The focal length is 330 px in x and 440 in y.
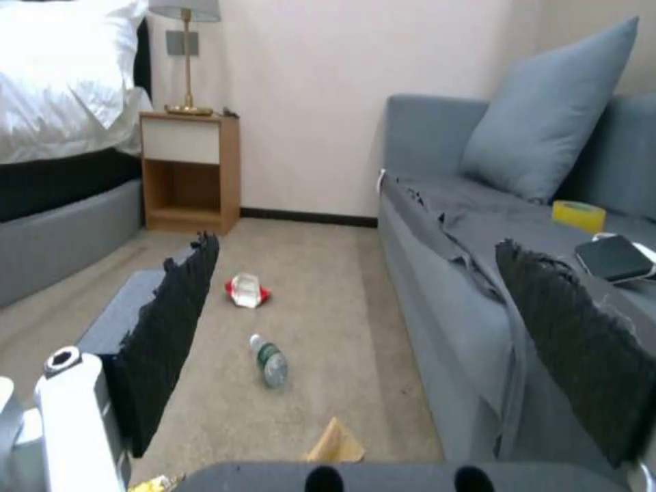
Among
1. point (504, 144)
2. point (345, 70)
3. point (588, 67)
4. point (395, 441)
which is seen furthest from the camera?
point (345, 70)

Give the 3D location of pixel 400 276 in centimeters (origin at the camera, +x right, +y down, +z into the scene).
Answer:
(23.6, 6.9, 109.5)

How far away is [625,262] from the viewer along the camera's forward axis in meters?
0.58

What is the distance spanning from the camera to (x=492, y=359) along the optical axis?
0.48m

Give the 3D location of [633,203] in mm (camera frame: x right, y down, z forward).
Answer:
(939, -105, 1019)

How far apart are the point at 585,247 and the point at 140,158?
182.0 centimetres

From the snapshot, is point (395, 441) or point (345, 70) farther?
point (345, 70)

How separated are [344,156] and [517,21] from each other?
1.06m

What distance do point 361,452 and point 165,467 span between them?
368mm

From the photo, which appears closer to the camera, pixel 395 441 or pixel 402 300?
pixel 395 441

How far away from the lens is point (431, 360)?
0.76 metres

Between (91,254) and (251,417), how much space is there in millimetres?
976

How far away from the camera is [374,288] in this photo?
52.22 inches

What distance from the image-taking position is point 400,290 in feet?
3.68

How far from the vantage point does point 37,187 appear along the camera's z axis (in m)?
1.10

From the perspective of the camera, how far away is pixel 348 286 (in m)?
1.32

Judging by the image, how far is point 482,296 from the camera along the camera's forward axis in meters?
0.53

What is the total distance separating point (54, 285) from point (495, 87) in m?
2.13

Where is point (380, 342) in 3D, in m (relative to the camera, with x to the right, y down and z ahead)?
(0.160, 0.216, 1.023)

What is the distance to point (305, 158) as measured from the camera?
6.376ft

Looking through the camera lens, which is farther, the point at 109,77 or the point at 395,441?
the point at 109,77

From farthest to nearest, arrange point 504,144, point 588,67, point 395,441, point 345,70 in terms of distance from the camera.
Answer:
point 345,70 → point 504,144 → point 588,67 → point 395,441

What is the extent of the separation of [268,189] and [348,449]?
1519 millimetres
